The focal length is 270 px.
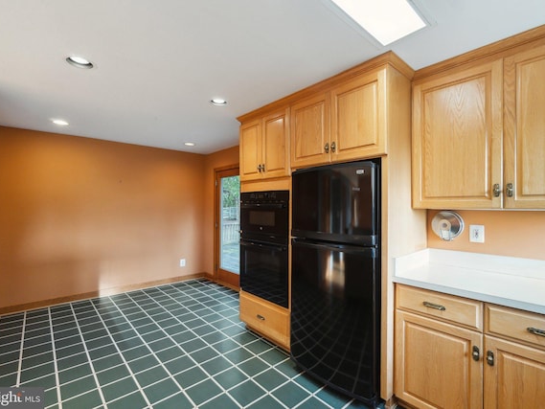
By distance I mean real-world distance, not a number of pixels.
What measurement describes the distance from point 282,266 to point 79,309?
2903 mm

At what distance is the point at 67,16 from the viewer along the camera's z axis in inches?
56.4

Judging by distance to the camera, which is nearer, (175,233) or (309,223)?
(309,223)

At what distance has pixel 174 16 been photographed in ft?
4.62

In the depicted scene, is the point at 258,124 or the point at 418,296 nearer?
the point at 418,296

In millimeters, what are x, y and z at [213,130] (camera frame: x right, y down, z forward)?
(-761, -955, 3520)

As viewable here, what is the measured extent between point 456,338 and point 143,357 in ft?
7.99

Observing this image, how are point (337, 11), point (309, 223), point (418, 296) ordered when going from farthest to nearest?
1. point (309, 223)
2. point (418, 296)
3. point (337, 11)

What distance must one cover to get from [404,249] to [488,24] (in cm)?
137

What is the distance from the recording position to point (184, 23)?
4.78 feet

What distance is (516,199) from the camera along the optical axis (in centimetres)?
149

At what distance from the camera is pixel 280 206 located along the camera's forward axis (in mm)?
2419

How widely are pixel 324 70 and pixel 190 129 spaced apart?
215 centimetres

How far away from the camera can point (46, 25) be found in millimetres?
1504

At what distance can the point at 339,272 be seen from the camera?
184cm

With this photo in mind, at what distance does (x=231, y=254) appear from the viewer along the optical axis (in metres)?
4.70

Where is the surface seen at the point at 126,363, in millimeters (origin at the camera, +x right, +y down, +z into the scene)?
(-1222, 1343, 2325)

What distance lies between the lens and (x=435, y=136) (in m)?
1.80

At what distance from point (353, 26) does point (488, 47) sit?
34.1 inches

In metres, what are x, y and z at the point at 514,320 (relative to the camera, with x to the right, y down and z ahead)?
(1.22, 0.58, 1.30)

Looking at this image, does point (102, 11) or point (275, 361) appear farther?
point (275, 361)

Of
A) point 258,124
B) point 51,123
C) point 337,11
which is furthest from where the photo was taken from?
point 51,123

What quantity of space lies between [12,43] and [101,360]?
240cm
